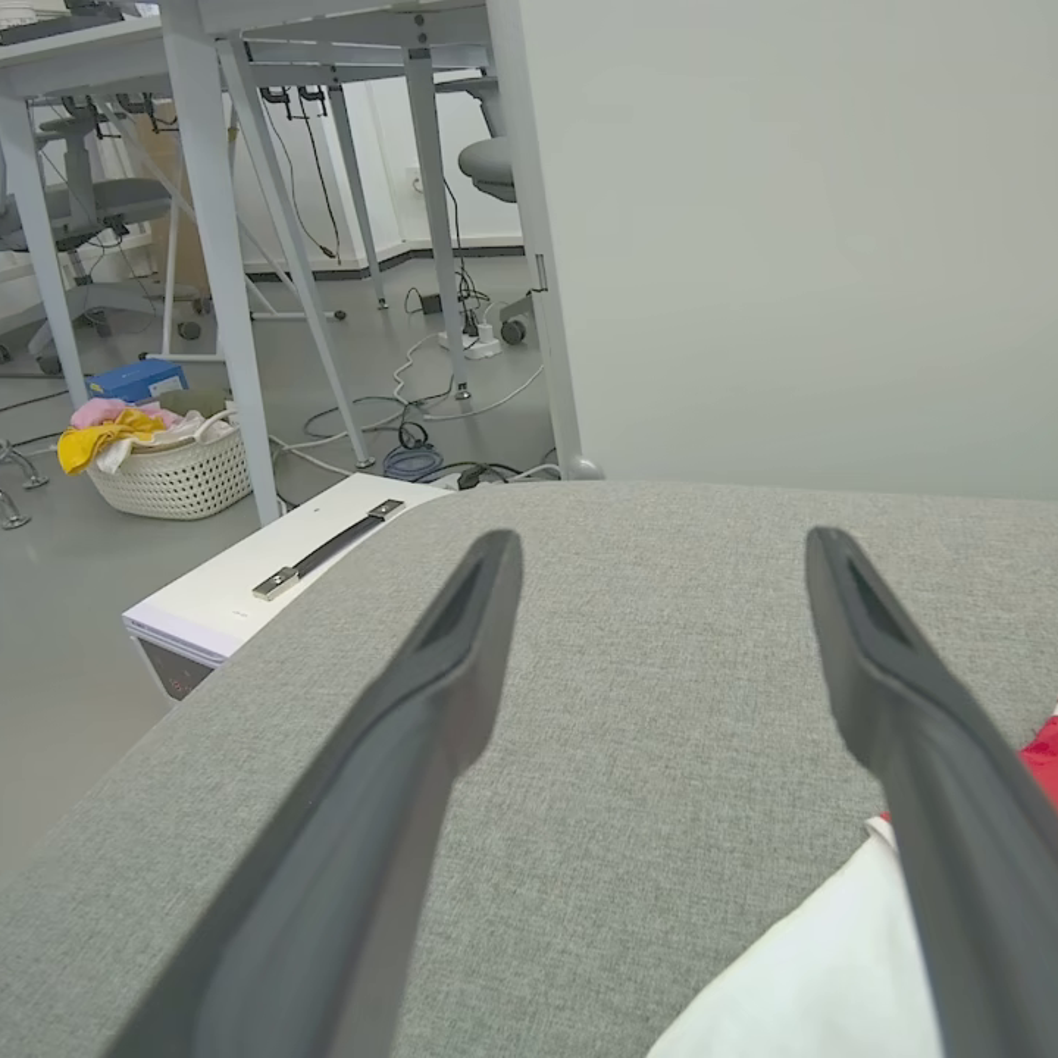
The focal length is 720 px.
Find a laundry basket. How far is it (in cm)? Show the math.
Location: (180, 482)
Edge pixels: (162, 450), (189, 520)
Size in pixels = sqrt((189 - 162)^2 + (520 - 450)^2) = 75 px
Real size: about 12.7 cm
Depth = focal length * real size / size in pixels = 720 * 12.7 / 75 = 121.9 cm
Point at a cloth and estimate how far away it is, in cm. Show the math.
Location: (134, 423)
Edge pixels: (59, 458), (147, 414)
Size in pixels = sqrt((147 - 59)^2 + (458 - 414)^2) = 98 px
Real size: about 16.1 cm
Depth = focal length * real size / size in pixels = 720 * 16.1 / 98 = 118.3 cm
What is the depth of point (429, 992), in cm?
20.4
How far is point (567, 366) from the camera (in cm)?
71.9
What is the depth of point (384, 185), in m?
2.939
